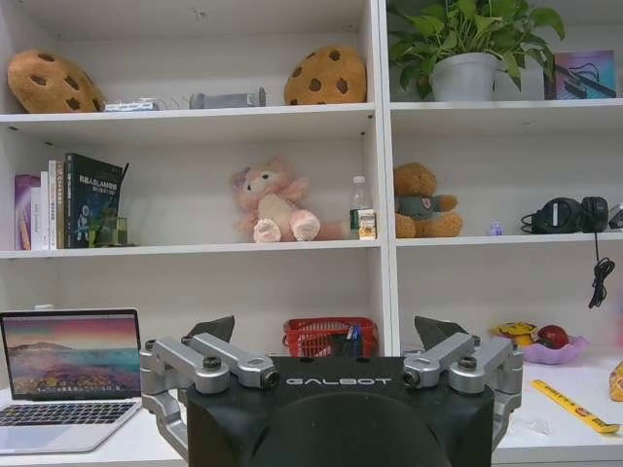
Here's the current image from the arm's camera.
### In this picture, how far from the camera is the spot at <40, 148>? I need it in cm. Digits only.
110

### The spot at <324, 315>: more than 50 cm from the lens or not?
Yep

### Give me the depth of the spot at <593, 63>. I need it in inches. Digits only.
41

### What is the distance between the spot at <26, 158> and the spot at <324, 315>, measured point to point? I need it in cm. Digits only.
96

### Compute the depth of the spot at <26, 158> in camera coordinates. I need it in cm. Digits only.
105

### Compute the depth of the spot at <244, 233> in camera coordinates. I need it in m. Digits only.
1.17

